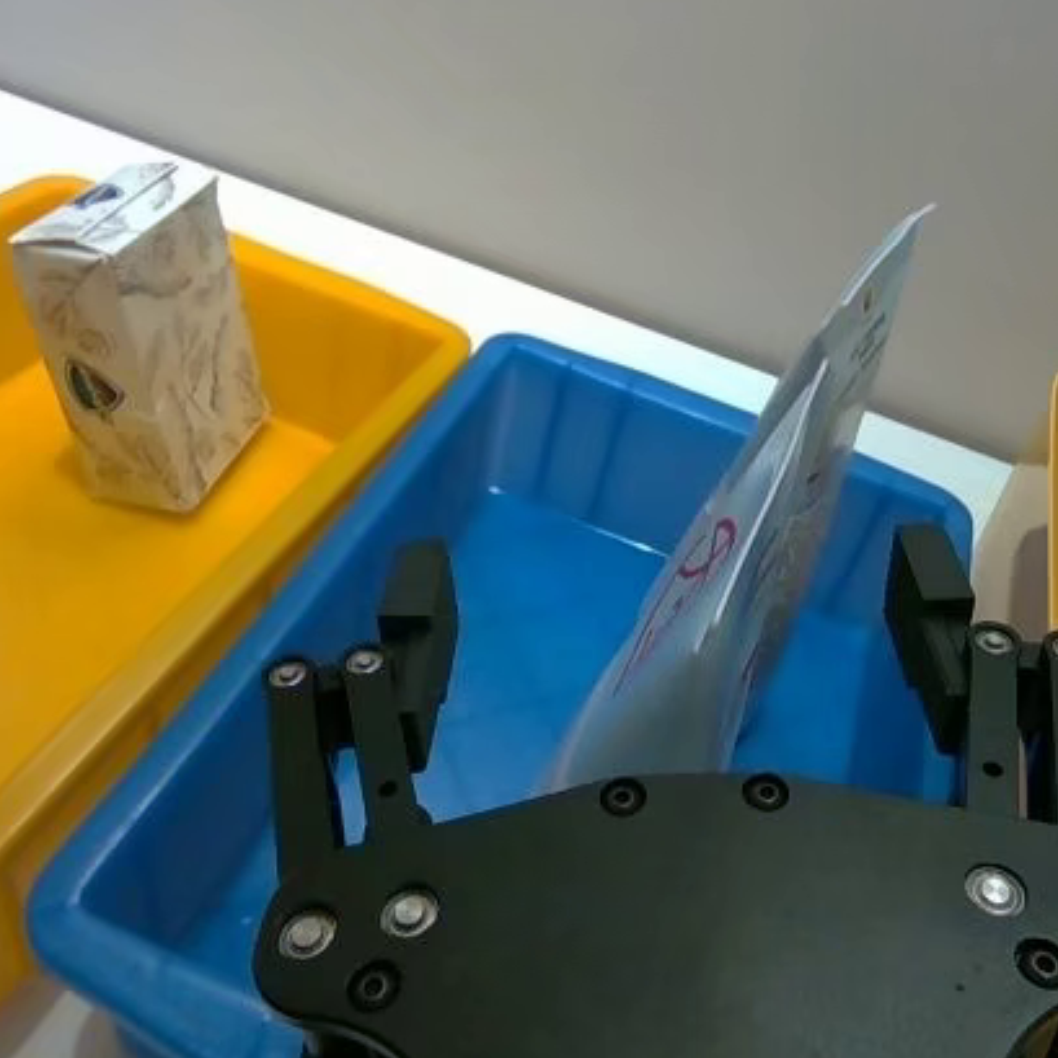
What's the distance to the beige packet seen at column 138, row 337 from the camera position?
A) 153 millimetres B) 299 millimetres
B
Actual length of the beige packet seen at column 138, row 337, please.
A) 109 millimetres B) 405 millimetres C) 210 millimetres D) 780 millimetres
A
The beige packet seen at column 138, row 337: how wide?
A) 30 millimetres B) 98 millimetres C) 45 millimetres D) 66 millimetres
D
